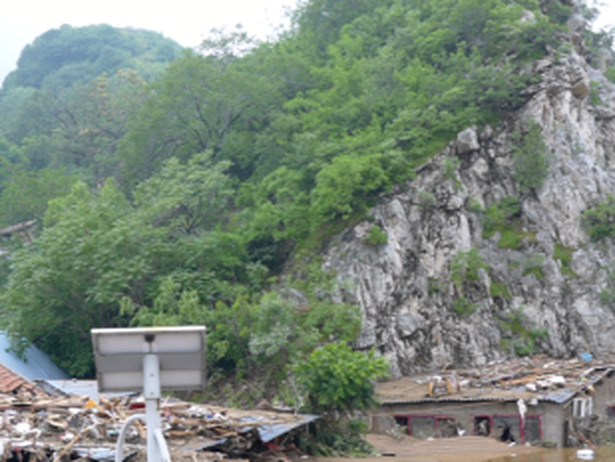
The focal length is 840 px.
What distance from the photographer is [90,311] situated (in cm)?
3975

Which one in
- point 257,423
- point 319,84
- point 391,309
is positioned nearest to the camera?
point 257,423

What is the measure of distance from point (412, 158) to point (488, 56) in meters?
8.73

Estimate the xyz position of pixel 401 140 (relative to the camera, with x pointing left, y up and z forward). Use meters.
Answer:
(-4.87, 4.69, 44.35)

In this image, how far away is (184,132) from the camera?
50050mm

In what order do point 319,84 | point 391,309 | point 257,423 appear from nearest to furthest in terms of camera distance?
1. point 257,423
2. point 391,309
3. point 319,84

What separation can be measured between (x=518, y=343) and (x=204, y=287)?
15497mm

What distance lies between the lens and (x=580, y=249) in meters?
43.4

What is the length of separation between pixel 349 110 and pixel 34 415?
2619cm

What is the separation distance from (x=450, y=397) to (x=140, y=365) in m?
28.3

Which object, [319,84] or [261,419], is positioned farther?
[319,84]

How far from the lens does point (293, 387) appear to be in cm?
3195

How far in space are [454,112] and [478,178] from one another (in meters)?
3.75

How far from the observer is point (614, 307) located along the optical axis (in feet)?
137

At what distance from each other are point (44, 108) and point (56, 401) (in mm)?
49010

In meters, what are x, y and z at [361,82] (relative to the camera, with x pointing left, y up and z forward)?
(-2.98, 8.20, 47.41)

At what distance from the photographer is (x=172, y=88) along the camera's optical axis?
49.6 metres

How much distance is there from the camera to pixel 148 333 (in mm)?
7182

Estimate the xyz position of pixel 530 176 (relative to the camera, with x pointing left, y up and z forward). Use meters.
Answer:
(-11.72, 2.85, 44.71)

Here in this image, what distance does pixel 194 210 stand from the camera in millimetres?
43970

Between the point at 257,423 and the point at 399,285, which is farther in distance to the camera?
the point at 399,285

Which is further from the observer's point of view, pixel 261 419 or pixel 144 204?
pixel 144 204

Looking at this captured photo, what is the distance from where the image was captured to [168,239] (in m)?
42.5
